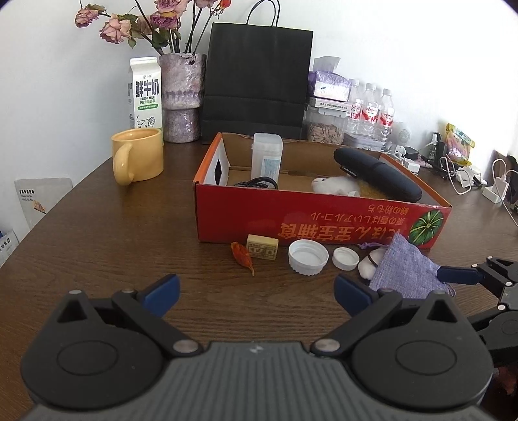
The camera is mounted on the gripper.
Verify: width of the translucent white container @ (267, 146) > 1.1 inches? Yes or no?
yes
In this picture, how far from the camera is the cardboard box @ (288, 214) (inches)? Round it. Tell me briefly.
Roughly 10 inches from the viewpoint.
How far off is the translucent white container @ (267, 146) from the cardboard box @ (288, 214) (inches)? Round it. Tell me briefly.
Just about 5 inches.
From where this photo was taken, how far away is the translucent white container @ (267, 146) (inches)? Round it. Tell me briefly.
Approximately 13 inches.
